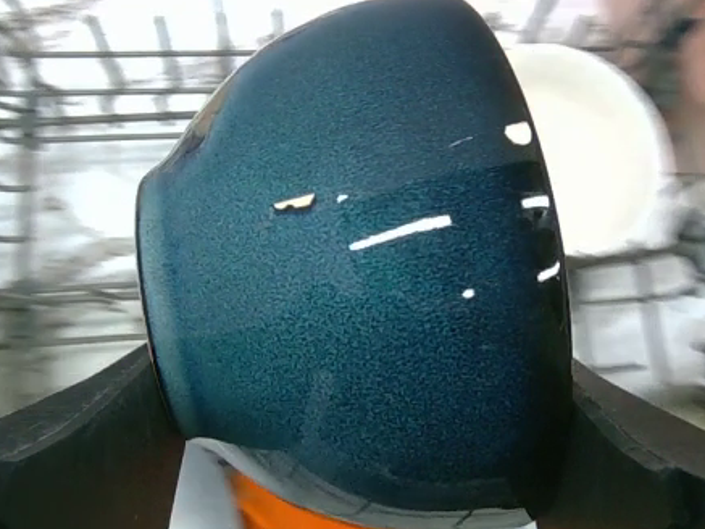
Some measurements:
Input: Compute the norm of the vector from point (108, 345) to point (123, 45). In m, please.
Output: about 0.203 m
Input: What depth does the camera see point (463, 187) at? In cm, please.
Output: about 9.1 cm
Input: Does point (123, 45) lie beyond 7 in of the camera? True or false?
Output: true
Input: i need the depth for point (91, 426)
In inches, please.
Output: about 3.7 in
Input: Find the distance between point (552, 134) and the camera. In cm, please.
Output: about 36.3 cm
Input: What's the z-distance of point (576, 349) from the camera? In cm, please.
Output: about 39.4 cm
